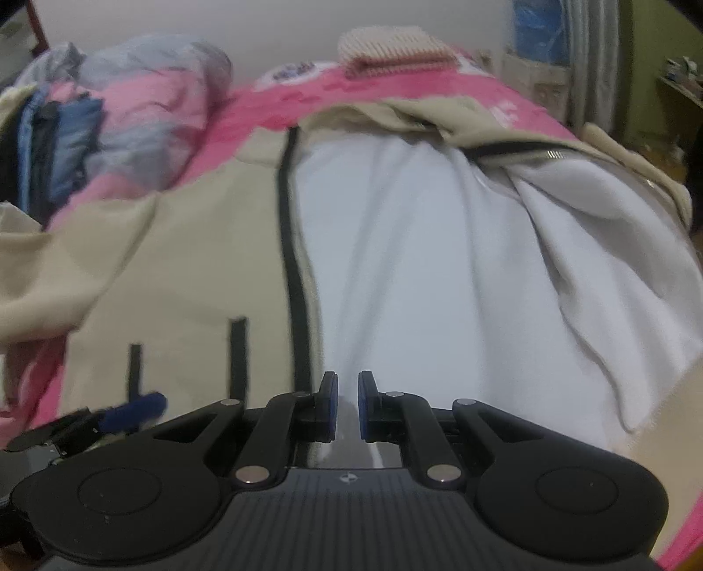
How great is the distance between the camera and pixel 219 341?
9.46 inches

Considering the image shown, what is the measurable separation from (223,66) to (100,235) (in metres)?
0.561

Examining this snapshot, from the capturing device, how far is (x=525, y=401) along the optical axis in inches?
6.52

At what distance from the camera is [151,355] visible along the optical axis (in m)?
0.239

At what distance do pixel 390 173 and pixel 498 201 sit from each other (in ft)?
0.371

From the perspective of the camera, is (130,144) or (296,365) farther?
(130,144)

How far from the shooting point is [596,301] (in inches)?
7.25

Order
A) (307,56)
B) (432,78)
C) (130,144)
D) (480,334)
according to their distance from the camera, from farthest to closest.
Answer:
(307,56) > (432,78) > (130,144) > (480,334)

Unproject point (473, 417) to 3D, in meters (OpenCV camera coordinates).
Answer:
(0.034, 0.031, 0.082)

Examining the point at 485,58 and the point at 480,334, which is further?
the point at 485,58

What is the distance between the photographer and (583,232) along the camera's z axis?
0.213m

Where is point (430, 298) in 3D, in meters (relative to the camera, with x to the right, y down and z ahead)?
(0.055, -0.003, 0.223)

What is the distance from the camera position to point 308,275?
0.260m

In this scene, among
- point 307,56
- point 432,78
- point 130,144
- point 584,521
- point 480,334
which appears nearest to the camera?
point 584,521

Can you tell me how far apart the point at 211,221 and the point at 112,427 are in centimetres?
22.8

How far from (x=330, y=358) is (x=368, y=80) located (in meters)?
0.583

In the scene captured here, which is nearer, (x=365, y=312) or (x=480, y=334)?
(x=480, y=334)

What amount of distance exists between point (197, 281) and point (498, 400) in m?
0.258

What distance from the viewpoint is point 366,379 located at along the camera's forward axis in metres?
0.117

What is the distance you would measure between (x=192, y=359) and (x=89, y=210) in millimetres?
262

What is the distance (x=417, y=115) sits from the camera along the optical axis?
1.070 ft

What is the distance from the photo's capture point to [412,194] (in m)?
0.286

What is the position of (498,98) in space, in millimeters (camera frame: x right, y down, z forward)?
(236, -327, 413)
